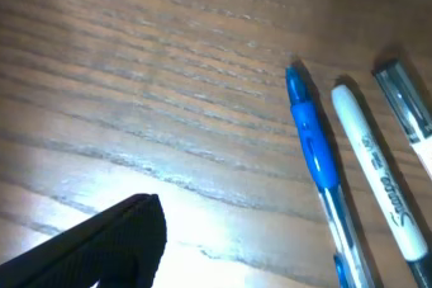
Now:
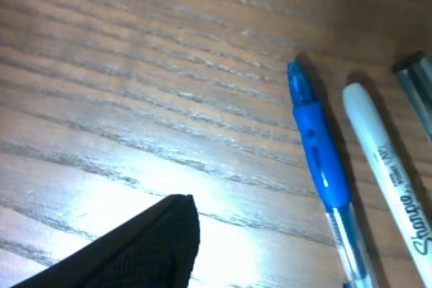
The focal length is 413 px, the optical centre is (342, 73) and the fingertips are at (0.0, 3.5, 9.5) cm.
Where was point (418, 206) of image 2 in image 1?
[395, 186]
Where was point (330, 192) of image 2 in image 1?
[322, 175]
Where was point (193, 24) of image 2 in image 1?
[206, 37]
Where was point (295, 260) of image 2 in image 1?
[293, 236]
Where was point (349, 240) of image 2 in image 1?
[338, 216]
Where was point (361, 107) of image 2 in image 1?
[347, 105]
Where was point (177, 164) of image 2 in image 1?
[192, 155]
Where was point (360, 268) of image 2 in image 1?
[348, 240]
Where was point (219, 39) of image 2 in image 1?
[228, 50]
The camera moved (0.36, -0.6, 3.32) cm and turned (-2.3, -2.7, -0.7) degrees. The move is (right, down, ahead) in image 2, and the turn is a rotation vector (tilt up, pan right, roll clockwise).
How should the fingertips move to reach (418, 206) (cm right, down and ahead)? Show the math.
Match in image 1: (395, 186)
Lens distortion: small
Without the rotation = (395, 186) rotated by (2.3, 2.7, 0.7) degrees = (413, 170)
Disparity in y = 170 - 206 = -36 px
Pixels from centre = 170 - 73 = 97 px
Depth = (focal length × move down - pixels from centre × move ahead) / disparity = (413 × (-0.6) - 97 × 3.32) / (-36) = (-247.8 - 322.04) / (-36) = -569.84 / (-36) = 15.8 cm
Right of the camera = (x - centre x) × depth / focal length = (418 - 342) × 15.8 / 413 = 2.9 cm
Down from the camera = (y - centre y) × depth / focal length = (206 - 73) × 15.8 / 413 = 5.1 cm
Offset = (right, down, depth) - fingertips = (2.9, 5.1, 15.8) - (0.0, 3.5, 9.5) = (2.9, 1.6, 6.3) cm
Would the fingertips close on that exact spot? no
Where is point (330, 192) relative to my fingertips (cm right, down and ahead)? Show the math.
Match in image 1: (322, 175)
Lens distortion: small
Without the rotation = (322, 175) rotated by (2.3, 2.7, 0.7) degrees = (340, 157)
Disparity in y = 157 - 192 = -35 px
Pixels from centre = 157 - 73 = 84 px
Depth = (focal length × move down - pixels from centre × move ahead) / disparity = (413 × (-0.6) - 84 × 3.32) / (-35) = (-247.8 - 278.88) / (-35) = -526.68 / (-35) = 15.0 cm
Right of the camera = (x - centre x) × depth / focal length = (330 - 342) × 15.0 / 413 = -0.4 cm
Down from the camera = (y - centre y) × depth / focal length = (192 - 73) × 15.0 / 413 = 4.3 cm
Offset = (right, down, depth) - fingertips = (-0.4, 4.3, 15.0) - (0.0, 3.5, 9.5) = (-0.4, 0.8, 5.5) cm
Would the fingertips close on that exact spot? no
